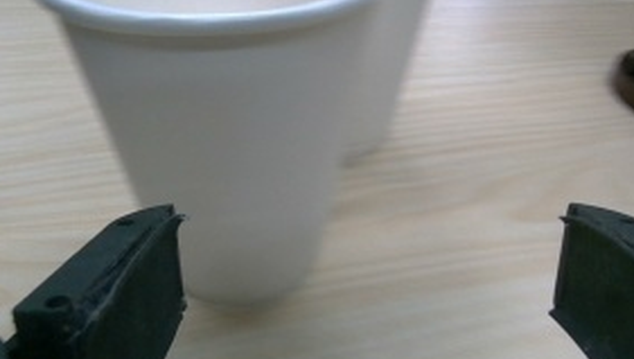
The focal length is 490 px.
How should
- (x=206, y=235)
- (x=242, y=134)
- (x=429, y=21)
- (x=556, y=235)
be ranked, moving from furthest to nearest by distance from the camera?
1. (x=429, y=21)
2. (x=556, y=235)
3. (x=206, y=235)
4. (x=242, y=134)

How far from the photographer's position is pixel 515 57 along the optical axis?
338mm

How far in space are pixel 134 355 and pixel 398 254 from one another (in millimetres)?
132

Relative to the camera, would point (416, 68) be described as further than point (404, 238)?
Yes

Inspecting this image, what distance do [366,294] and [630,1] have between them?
430mm

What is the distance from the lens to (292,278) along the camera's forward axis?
0.171 m

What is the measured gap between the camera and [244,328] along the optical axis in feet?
0.539

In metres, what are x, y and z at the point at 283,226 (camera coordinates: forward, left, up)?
(0.147, 0.010, -0.014)

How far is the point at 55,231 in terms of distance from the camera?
0.192 m

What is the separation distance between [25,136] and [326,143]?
0.174 m

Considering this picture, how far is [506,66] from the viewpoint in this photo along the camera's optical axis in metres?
0.325

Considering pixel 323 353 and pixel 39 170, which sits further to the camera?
pixel 39 170

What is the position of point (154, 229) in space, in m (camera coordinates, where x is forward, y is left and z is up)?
(0.086, 0.028, -0.009)

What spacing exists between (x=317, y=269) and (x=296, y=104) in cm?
8.6

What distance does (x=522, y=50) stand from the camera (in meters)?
0.347

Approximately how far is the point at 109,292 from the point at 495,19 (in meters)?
0.390

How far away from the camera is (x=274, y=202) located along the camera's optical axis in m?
0.137

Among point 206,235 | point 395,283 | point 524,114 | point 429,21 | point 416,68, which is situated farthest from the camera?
point 429,21

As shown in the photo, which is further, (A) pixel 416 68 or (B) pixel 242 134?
(A) pixel 416 68

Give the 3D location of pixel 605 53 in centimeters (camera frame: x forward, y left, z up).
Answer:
(34.9, -20.9, 9.2)

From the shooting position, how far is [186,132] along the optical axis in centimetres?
11.5

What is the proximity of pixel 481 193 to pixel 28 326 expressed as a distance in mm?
197

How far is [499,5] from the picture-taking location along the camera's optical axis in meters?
0.413
